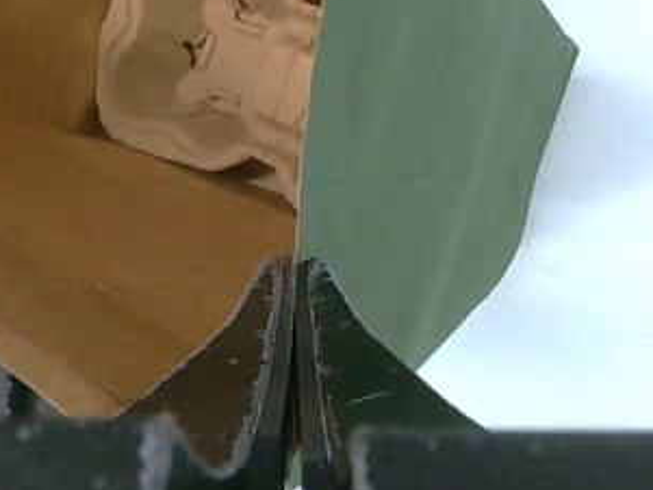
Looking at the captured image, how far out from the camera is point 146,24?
396 millimetres

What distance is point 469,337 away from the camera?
1.431ft

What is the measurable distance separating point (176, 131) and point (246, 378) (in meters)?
0.33

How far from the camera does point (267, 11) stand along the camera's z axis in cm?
39.6

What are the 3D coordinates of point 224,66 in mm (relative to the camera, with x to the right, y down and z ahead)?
(-49, -86, 401)

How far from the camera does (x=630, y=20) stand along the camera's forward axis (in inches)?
17.09

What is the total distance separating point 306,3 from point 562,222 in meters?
0.17

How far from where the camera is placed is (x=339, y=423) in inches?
3.16

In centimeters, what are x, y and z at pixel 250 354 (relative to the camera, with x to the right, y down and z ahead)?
(-0.9, 1.3, 10.0)

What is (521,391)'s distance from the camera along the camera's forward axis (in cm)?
43.4

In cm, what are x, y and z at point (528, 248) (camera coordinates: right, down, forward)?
(10.2, 0.1, 43.5)

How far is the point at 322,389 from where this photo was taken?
3.55 inches

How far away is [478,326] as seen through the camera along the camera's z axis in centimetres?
43.6

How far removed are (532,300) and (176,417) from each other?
37.1 centimetres

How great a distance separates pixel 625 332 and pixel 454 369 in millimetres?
87

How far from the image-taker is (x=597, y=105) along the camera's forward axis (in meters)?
0.43
